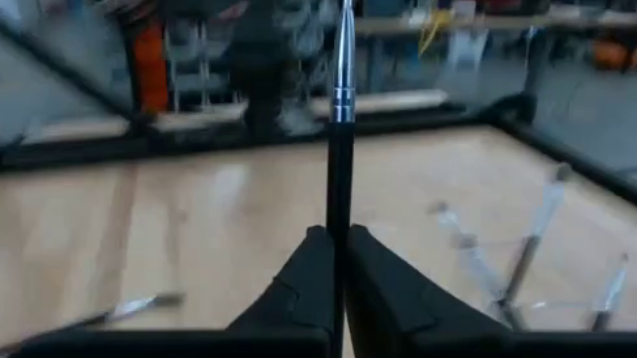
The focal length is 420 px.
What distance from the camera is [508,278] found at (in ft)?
1.229

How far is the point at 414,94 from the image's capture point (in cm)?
80.4

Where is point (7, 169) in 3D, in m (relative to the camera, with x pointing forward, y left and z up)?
(0.501, 0.386, 0.012)

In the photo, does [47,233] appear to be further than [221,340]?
Yes

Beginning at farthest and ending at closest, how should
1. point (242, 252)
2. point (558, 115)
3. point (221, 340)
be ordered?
1. point (558, 115)
2. point (242, 252)
3. point (221, 340)

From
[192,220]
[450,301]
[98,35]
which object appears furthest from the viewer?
[98,35]

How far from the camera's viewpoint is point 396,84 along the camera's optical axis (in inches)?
136.26

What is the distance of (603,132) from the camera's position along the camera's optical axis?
289.0 cm

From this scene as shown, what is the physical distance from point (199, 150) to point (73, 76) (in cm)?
17.4

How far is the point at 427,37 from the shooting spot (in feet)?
7.181

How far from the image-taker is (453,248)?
1.345 ft

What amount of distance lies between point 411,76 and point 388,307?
12.702 ft

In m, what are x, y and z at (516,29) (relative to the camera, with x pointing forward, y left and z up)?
(2.371, -1.085, 0.823)

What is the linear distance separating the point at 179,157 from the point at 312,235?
496mm

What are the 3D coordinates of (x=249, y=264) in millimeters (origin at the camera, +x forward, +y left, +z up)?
(375, 61, -76)

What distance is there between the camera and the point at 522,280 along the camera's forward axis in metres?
0.374

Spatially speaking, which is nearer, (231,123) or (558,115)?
(231,123)

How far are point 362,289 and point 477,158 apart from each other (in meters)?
0.545

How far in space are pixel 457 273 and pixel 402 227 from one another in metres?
0.076

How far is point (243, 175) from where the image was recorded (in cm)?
52.0

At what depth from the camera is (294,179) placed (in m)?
0.518

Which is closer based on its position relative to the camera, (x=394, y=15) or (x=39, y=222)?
(x=39, y=222)

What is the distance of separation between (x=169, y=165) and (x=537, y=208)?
439 millimetres
